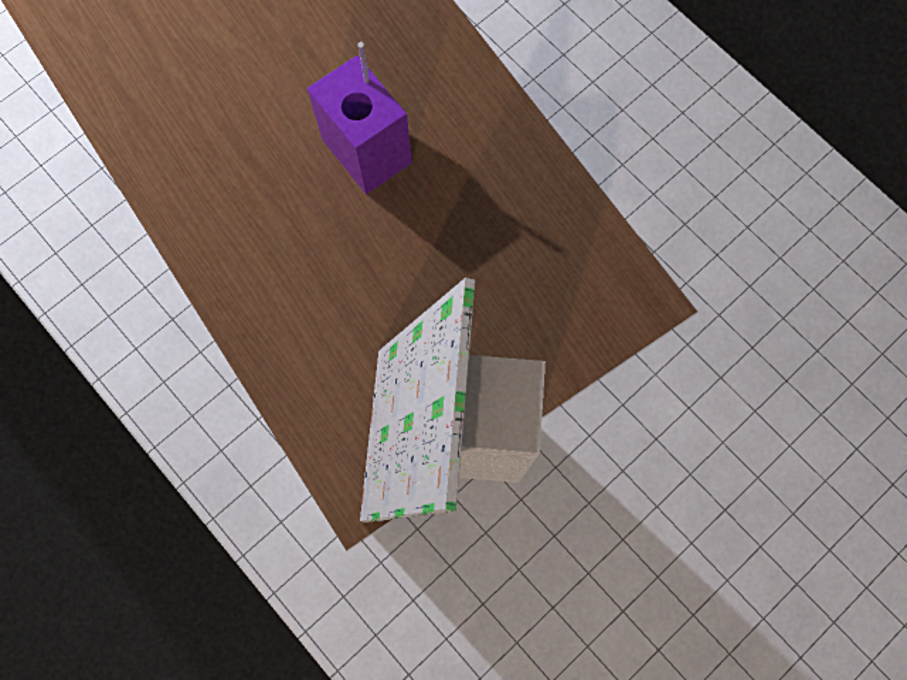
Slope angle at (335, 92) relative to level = 0 deg
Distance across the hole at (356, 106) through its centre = 2 centimeters
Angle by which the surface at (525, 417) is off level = 0 deg
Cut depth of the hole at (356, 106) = 3 centimeters
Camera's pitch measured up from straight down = 15 deg
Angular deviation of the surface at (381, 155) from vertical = 0 deg
